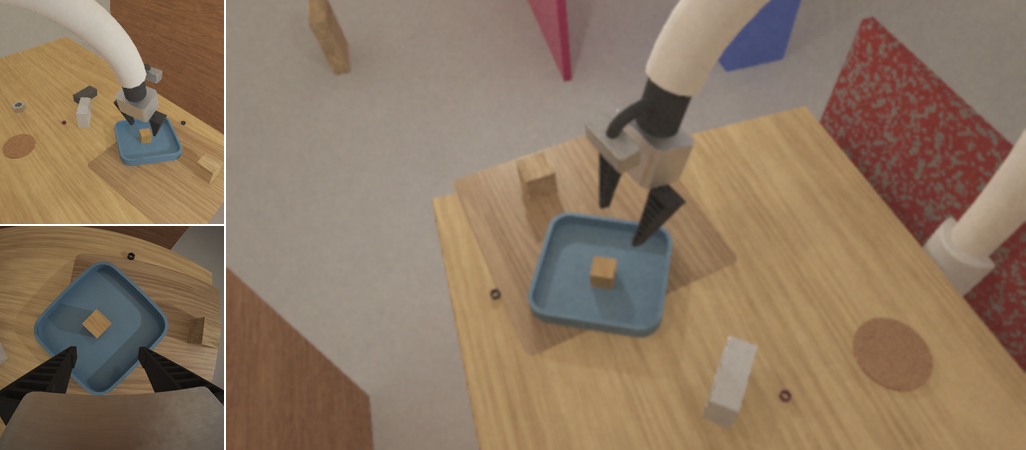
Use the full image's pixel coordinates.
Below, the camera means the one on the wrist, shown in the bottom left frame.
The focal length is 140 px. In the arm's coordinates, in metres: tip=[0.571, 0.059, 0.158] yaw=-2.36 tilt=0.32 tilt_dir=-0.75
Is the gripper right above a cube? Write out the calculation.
Cube: at (97, 323)
Going straight down, the gripper lands at: (105, 347)
Gap right in the picture ≈ -0.013 m
Gap up in the picture ≈ 0.035 m
Picture right, in the arm's axes = (cos(yaw), sin(yaw)) = (cos(-2.36), sin(-2.36)) = (-0.710, -0.704)
Picture up, in the arm's axes = (-sin(yaw), cos(yaw)) = (0.704, -0.710)
Move = gap right × picture right + gap up × picture up = -0.013 × (-0.710, -0.704) + 0.035 × (0.704, -0.710) = (0.034, -0.016) m
Goal = tip + move = (0.571, 0.059) + (0.034, -0.016) = (0.605, 0.043) m
Distance to move = √(0.034² + (-0.016)²) = 0.038 m
Lined up (within 0.02 m)? 0.038 ≥ 0.02, so no
